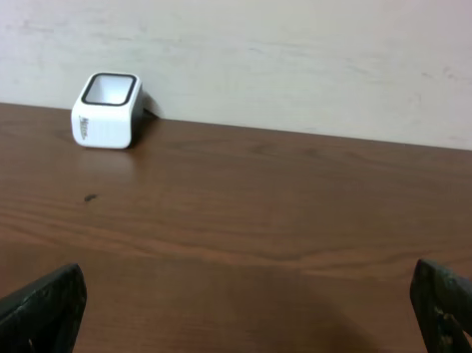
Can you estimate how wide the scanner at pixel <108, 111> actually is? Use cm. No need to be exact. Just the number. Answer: 10
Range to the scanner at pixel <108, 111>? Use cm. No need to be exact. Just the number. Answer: 47
